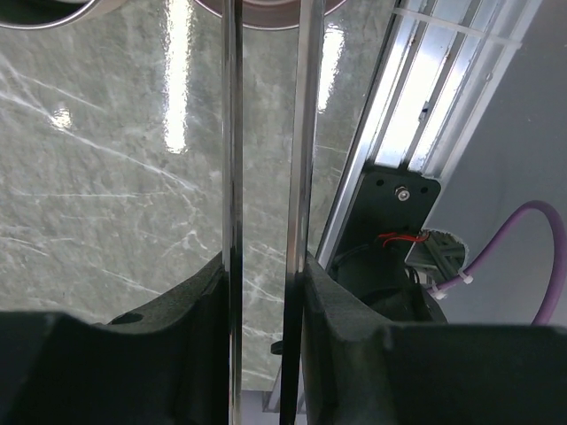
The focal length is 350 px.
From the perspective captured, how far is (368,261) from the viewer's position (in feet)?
1.001

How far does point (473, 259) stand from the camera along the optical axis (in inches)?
13.70

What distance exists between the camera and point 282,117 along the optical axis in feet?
0.857

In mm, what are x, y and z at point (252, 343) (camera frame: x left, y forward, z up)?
(35, 412, -153)

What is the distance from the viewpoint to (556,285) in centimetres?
20.3

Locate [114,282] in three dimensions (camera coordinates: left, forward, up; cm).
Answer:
(16.8, 34.6, -6.8)

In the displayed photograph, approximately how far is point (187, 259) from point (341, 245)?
0.148 metres

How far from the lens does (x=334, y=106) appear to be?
0.258 metres

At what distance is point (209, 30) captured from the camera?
0.226 metres

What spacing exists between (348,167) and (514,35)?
0.143 meters

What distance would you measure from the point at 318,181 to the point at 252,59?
0.110 m

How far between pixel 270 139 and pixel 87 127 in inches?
5.41

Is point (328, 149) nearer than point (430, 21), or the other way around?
point (430, 21)

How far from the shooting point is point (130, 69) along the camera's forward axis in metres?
0.236

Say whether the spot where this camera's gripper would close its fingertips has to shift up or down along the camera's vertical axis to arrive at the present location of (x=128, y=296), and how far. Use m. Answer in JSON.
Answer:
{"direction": "down", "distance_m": 0.067}

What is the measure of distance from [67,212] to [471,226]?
0.365 meters

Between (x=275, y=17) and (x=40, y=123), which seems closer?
(x=275, y=17)

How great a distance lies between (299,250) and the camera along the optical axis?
0.108 meters

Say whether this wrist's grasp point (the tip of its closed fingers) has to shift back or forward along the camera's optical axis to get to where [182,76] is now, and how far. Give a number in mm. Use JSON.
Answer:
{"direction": "forward", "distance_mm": 91}

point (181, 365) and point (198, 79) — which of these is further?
point (198, 79)

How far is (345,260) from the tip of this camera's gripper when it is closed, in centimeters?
18.5

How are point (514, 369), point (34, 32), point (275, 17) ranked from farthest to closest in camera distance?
point (34, 32) > point (275, 17) > point (514, 369)

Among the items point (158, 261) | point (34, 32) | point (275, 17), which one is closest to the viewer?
point (275, 17)

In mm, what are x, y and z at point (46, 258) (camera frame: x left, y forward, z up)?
(223, 324, -42)

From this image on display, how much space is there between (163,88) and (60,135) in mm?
89

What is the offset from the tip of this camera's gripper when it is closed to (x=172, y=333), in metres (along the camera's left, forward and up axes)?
(0.015, -0.084, -0.005)

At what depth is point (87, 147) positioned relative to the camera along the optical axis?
266mm
